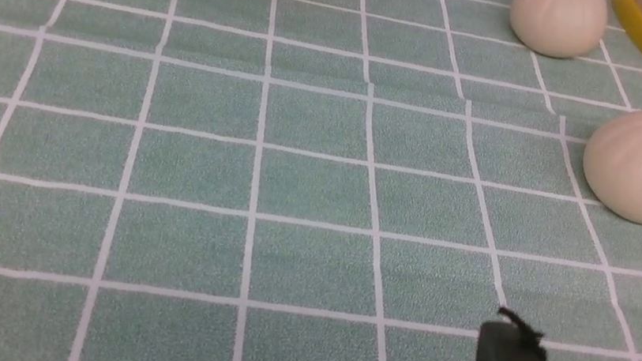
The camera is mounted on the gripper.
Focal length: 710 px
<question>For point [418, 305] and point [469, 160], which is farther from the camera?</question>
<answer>Point [469, 160]</answer>
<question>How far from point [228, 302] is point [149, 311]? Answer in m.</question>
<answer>0.025 m</answer>
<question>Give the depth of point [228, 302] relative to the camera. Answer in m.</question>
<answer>0.229 m</answer>
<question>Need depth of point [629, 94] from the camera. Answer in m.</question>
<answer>0.378 m</answer>
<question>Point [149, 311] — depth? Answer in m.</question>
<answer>0.220 m</answer>
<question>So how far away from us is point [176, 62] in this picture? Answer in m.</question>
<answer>0.307 m</answer>
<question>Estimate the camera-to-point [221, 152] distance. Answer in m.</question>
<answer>0.275 m</answer>
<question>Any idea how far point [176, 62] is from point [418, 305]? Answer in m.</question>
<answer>0.147 m</answer>
